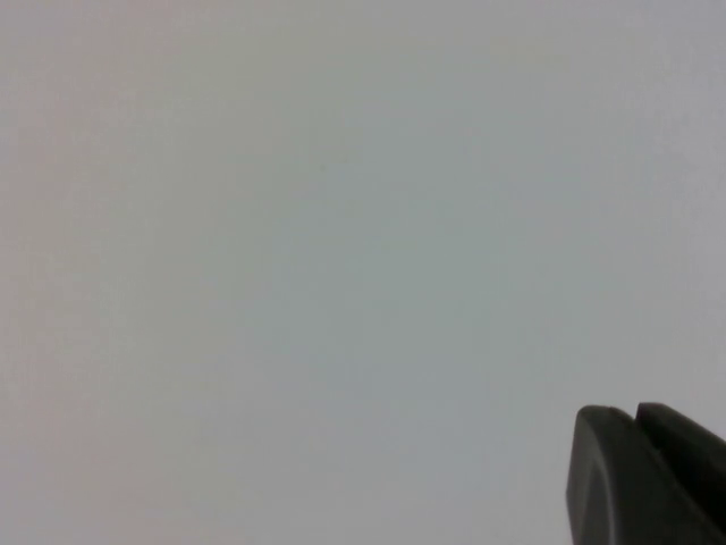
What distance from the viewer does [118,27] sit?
0.492m

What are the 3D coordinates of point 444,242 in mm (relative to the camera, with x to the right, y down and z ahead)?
(63, -29, 505)

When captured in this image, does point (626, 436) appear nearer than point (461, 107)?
Yes

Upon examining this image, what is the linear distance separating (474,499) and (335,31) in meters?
0.361

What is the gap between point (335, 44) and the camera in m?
0.491

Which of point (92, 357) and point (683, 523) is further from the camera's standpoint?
point (92, 357)

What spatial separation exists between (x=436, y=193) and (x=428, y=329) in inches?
4.00

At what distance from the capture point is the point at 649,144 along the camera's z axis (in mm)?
496

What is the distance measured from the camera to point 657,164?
1.632 feet

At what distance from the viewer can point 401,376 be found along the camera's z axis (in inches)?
20.37

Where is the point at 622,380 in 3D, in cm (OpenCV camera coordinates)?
(19.6, 7.4, 51.4)

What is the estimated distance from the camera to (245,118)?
49.8 centimetres

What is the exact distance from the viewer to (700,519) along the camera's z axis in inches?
2.99

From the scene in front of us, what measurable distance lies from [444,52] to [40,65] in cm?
29.0

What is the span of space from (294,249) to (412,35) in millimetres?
174

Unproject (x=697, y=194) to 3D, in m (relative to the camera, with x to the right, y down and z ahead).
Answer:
(0.244, -0.063, 0.499)

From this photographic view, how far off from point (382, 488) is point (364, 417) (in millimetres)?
57

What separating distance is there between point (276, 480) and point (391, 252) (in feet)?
0.646

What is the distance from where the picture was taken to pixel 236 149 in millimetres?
502

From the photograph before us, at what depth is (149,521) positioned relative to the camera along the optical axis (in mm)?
534
